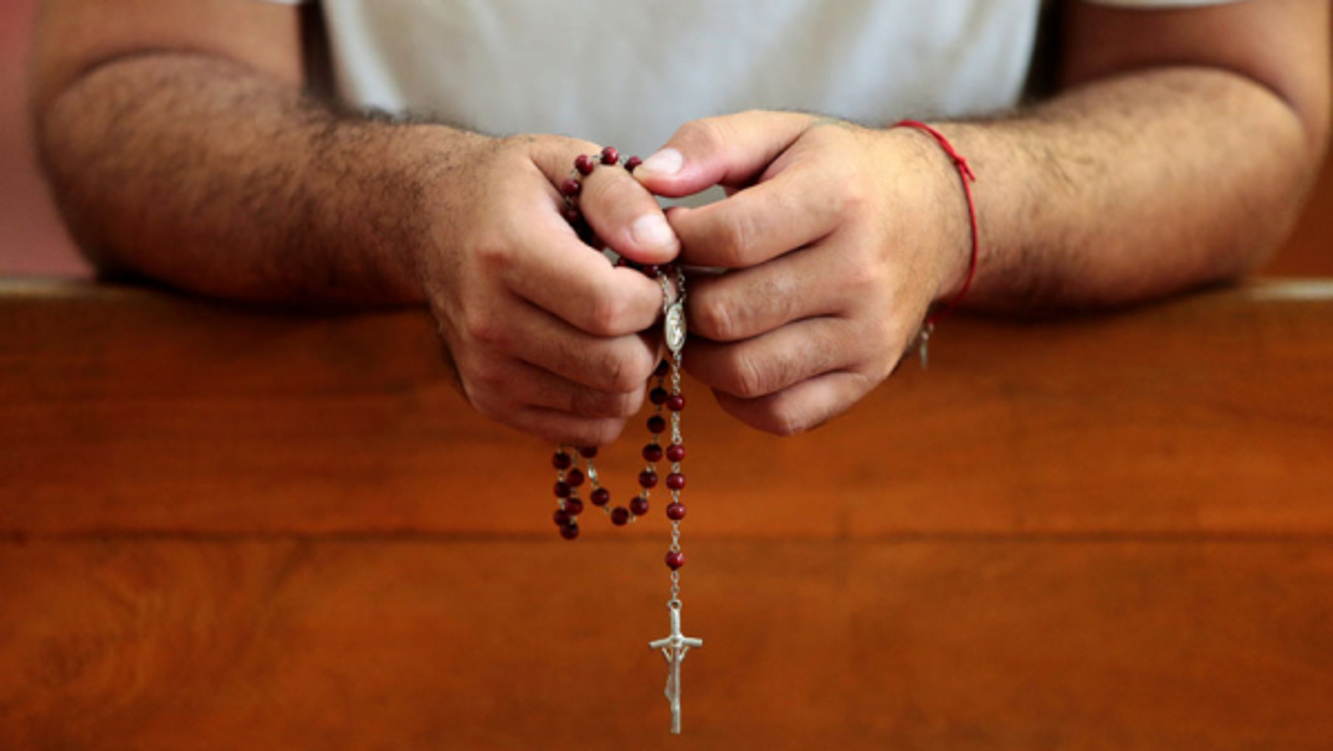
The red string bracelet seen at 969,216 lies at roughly 51.1cm from the camera.
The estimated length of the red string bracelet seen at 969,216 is 7.0cm.
